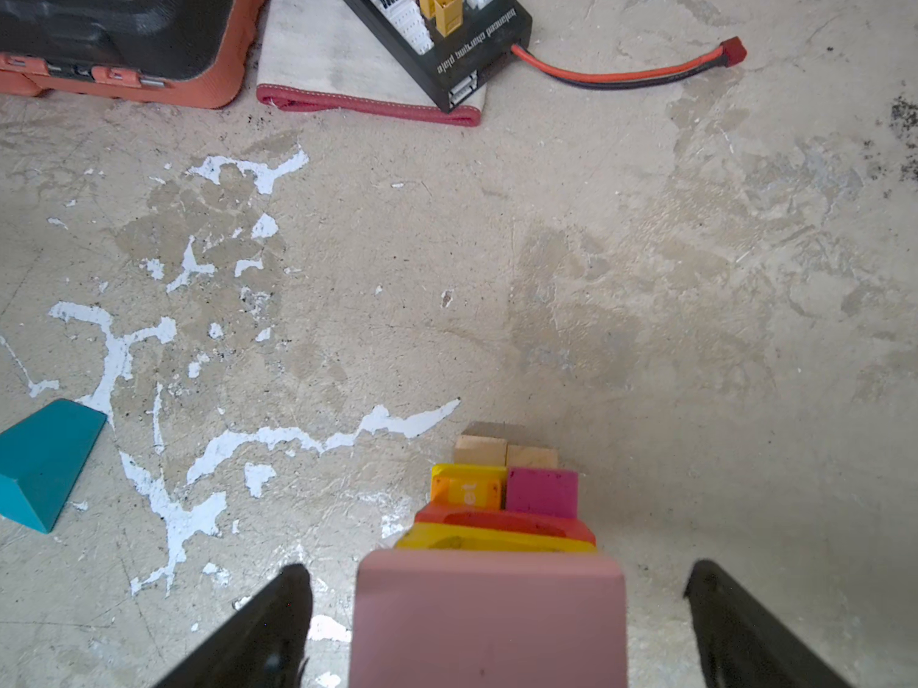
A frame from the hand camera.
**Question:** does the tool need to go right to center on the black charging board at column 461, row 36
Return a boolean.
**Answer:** False

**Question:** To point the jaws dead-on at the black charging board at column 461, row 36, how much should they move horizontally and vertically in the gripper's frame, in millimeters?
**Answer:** Left: 16 millimeters; up: 131 millimeters

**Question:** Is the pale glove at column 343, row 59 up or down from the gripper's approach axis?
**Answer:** Up

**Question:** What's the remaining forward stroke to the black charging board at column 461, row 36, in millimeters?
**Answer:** 212 millimeters

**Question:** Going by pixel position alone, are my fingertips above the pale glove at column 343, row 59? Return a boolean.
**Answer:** False

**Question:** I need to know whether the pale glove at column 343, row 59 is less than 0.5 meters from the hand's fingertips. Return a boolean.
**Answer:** True

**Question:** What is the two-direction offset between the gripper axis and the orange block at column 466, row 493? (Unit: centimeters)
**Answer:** Left: 1.0 centimeters; down: 3.4 centimeters

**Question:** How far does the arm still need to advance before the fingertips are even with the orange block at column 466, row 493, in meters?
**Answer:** 0.063 meters

